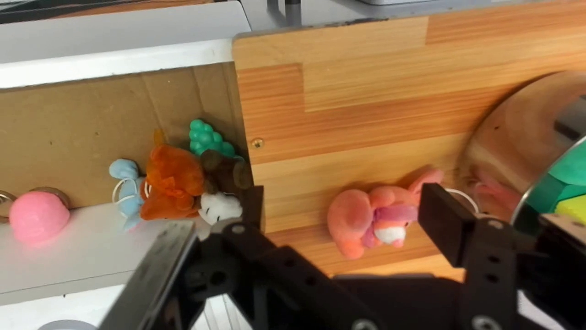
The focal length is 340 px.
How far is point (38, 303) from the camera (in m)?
0.238
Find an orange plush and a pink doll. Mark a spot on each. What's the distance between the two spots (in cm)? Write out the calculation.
Orange plush: pixel (174, 179), depth ≈ 25.3 cm
Pink doll: pixel (371, 217), depth ≈ 23.1 cm
Gap across the image ≈ 14.5 cm
Depth gap = 25.3 − 23.1 = 2.2 cm
Distance = √(gap across the image² + depth gap²) = √(14.5² + 2.2²) = 14.7 cm
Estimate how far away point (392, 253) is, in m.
0.269
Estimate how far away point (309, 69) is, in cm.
18.1
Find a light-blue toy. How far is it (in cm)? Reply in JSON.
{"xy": [129, 200], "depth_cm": 28.7}
